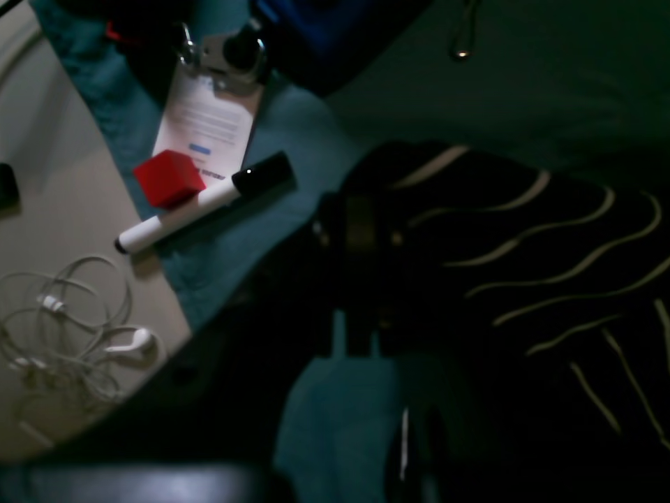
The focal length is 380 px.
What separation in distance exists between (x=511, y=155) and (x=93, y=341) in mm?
351

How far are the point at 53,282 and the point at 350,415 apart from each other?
263mm

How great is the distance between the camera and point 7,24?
1.051ft

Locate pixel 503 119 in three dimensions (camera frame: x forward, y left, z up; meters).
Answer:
(0.255, -0.116, 0.091)

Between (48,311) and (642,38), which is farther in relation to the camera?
(48,311)

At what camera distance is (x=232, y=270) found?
293 millimetres

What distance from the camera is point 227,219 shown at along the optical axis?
0.960 feet

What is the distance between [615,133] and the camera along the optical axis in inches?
9.56

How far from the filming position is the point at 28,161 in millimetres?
320

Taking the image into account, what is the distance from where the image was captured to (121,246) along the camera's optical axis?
29.1cm

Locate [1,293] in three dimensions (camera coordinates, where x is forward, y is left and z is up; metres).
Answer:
(0.329, 0.278, -0.035)

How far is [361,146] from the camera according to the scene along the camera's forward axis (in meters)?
0.273

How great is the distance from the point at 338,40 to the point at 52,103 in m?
0.239

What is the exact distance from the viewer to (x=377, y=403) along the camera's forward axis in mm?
279

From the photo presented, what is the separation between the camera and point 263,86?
0.283 m

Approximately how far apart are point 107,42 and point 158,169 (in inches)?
4.64

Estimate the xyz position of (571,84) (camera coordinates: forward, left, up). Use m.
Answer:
(0.246, -0.159, 0.112)

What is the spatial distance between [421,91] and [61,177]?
0.289 metres

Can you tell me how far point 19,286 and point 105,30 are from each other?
0.217 metres

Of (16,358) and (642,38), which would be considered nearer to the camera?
(642,38)
